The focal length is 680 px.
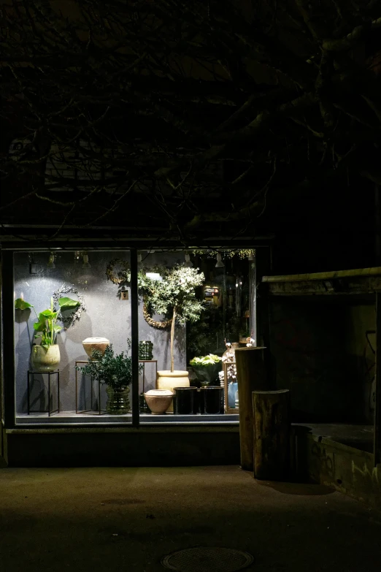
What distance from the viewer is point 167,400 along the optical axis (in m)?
11.6

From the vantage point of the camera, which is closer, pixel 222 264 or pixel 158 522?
pixel 158 522

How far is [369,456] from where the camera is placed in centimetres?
846

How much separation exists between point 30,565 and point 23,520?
5.01 feet

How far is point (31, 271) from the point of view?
38.3ft

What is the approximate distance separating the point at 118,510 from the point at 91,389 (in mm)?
3553

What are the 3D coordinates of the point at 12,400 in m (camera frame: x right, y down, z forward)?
(-2.97, 1.91, 11.38)

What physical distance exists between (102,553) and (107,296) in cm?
558

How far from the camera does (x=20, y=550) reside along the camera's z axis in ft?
23.0

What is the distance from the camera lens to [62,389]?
11.8m

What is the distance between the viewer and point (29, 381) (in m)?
11.7

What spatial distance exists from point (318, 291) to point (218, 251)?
2244 millimetres

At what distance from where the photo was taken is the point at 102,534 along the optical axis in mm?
7484

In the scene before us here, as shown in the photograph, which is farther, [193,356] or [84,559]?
[193,356]

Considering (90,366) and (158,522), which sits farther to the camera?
(90,366)

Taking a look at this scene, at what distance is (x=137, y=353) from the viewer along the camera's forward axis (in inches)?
453

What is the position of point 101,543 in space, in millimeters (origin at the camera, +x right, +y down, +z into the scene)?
(-933, 2711, 7168)

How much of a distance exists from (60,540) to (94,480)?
288 centimetres

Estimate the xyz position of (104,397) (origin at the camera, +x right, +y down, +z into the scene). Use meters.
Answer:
(-1.47, 1.91, 11.68)

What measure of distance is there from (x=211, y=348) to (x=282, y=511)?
13.1 ft

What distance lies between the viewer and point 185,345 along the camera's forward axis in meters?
11.9
